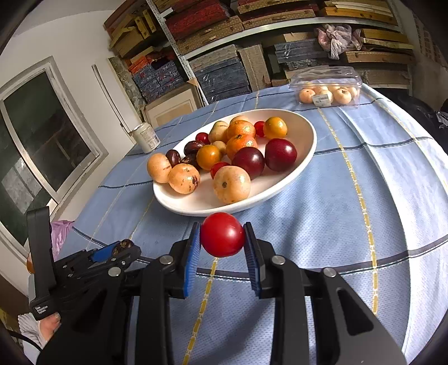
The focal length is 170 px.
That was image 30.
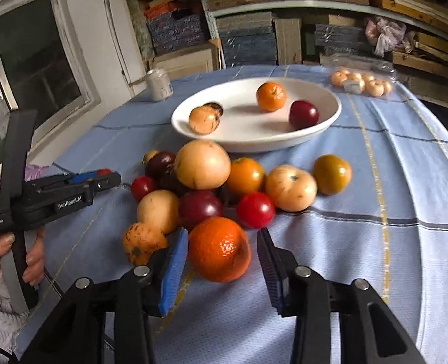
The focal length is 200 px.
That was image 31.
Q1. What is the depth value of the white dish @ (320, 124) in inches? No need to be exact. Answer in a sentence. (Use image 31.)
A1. It's about 8 in away.

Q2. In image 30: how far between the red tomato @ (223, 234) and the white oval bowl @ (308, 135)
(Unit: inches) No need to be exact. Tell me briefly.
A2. Straight line: 7 in.

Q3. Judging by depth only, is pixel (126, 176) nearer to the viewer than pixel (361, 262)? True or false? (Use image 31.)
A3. false

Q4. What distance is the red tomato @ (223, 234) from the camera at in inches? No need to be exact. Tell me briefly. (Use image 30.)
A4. Maybe 4 in.

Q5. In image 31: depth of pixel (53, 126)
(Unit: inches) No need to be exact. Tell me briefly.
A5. 39 in, roughly.

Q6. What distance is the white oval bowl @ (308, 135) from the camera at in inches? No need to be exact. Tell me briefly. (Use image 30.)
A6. Roughly 8 in.

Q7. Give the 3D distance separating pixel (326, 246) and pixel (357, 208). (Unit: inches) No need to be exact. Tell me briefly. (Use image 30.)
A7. Roughly 2 in.

